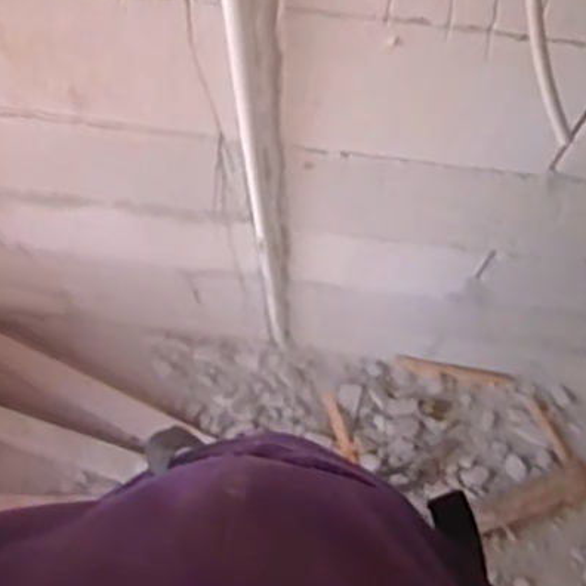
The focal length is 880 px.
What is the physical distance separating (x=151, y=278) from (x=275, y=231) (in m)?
0.245

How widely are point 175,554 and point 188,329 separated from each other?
108.2cm

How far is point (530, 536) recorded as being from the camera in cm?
141.1

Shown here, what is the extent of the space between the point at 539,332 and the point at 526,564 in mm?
412

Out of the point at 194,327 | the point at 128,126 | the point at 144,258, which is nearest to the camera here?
the point at 128,126

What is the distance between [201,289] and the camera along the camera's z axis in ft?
4.001

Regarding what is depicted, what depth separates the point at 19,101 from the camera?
74.8 cm

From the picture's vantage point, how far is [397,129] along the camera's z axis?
0.736 metres

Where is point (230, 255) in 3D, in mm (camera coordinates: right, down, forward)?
(-77, -46, 1078)

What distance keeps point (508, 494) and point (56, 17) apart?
3.562ft

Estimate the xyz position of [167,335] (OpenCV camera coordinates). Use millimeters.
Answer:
(-209, 70, 1476)

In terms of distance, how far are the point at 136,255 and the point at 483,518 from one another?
28.33 inches

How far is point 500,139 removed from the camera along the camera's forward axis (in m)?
0.721

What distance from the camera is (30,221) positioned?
40.77 inches

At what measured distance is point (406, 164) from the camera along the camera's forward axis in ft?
2.584

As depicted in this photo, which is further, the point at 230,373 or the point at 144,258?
the point at 230,373

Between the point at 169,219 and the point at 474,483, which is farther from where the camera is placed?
the point at 474,483

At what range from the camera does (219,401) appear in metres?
1.451

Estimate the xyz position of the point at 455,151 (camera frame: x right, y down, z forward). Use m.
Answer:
(0.137, -0.120, 0.752)

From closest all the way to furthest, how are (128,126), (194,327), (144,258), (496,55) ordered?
(496,55)
(128,126)
(144,258)
(194,327)

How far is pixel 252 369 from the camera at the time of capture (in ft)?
4.843

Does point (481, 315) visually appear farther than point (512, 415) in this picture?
No

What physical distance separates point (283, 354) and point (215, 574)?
1.137m
